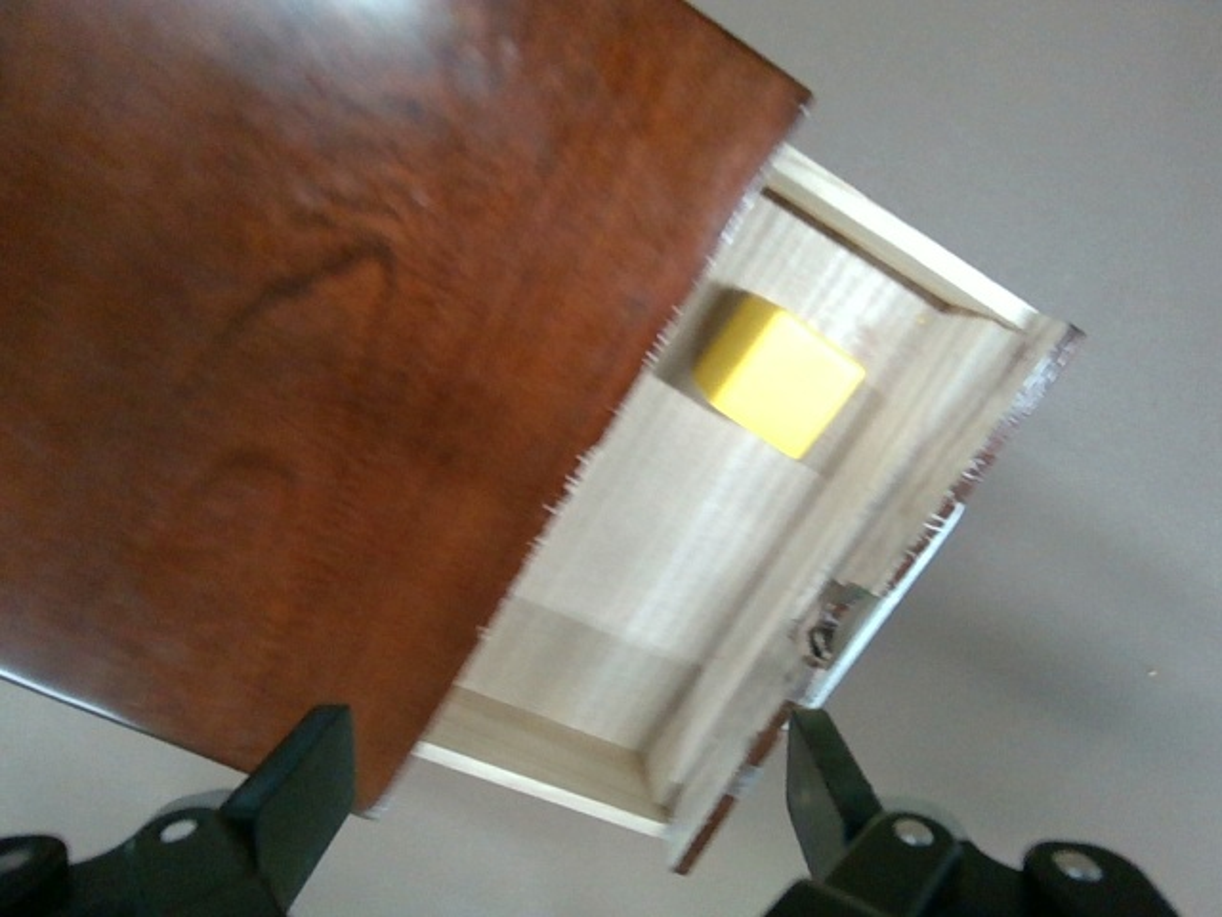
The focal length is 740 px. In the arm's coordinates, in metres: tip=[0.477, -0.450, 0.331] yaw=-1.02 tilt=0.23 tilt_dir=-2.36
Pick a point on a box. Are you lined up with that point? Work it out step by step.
Box: pixel (287, 323)
Spot straight below the gripper: (571, 528)
Offset right in the image ≈ -0.094 m
Offset up in the image ≈ 0.081 m
Image right, in the arm's axes = (cos(yaw), sin(yaw)) = (cos(-1.02), sin(-1.02)) = (0.523, -0.852)
Image up, in the arm's axes = (-sin(yaw), cos(yaw)) = (0.852, 0.523)
Move = offset right × image right + offset up × image up = -0.094 × (0.523, -0.852) + 0.081 × (0.852, 0.523) = (0.020, 0.122) m
Target = tip + move = (0.477, -0.450) + (0.020, 0.122) = (0.497, -0.328) m
Distance to move = √(0.020² + 0.122²) = 0.124 m
Lined up (within 0.02 m)? 0.124 ≥ 0.02, so no
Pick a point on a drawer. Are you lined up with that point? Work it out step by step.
Drawer: pixel (650, 554)
Spot straight below the gripper: (571, 528)
Offset right in the image ≈ 0.039 m
Offset up in the image ≈ -0.055 m
Image right, in the arm's axes = (cos(yaw), sin(yaw)) = (cos(-1.02), sin(-1.02)) = (0.523, -0.852)
Image up, in the arm's axes = (-sin(yaw), cos(yaw)) = (0.852, 0.523)
Move = offset right × image right + offset up × image up = 0.039 × (0.523, -0.852) + (-0.055) × (0.852, 0.523) = (-0.026, -0.062) m
Target = tip + move = (0.477, -0.450) + (-0.026, -0.062) = (0.451, -0.512) m
Distance to move = √((-0.026)² + (-0.062)²) = 0.067 m
Lined up (within 0.02 m)? 0.067 ≥ 0.02, so no
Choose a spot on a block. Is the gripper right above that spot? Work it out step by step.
Block: pixel (774, 373)
Spot straight below the gripper: (571, 528)
Offset right in the image ≈ 0.086 m
Offset up in the image ≈ 0.050 m
Image right, in the arm's axes = (cos(yaw), sin(yaw)) = (cos(-1.02), sin(-1.02)) = (0.523, -0.852)
Image up, in the arm's axes = (-sin(yaw), cos(yaw)) = (0.852, 0.523)
Move = offset right × image right + offset up × image up = 0.086 × (0.523, -0.852) + 0.050 × (0.852, 0.523) = (0.088, -0.047) m
Target = tip + move = (0.477, -0.450) + (0.088, -0.047) = (0.565, -0.497) m
Distance to move = √(0.088² + (-0.047)²) = 0.100 m
Lined up (within 0.02 m)? 0.100 ≥ 0.02, so no
